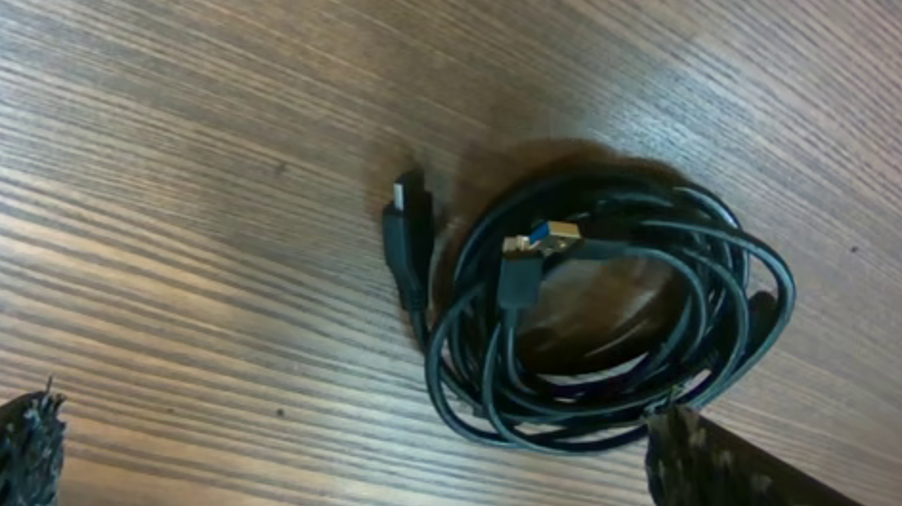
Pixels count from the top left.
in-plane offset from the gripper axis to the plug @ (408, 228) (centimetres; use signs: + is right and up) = (1.5, -2.1)
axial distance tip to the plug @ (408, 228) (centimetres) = 10.9
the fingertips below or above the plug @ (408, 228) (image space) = below
